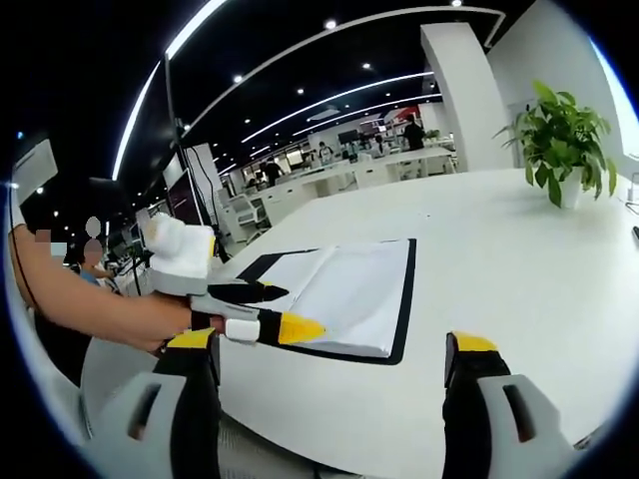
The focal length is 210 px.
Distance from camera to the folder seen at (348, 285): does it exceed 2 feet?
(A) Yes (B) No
B
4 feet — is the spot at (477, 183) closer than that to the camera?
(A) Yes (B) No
A
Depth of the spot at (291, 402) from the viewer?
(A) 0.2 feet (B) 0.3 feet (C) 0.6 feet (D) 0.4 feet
C
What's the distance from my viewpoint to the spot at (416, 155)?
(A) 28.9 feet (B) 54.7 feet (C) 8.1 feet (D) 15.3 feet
C
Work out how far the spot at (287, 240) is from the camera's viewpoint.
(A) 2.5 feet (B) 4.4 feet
A
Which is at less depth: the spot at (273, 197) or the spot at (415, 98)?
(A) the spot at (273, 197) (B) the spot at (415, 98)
A
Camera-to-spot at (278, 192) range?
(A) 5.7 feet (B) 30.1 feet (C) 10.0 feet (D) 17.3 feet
C
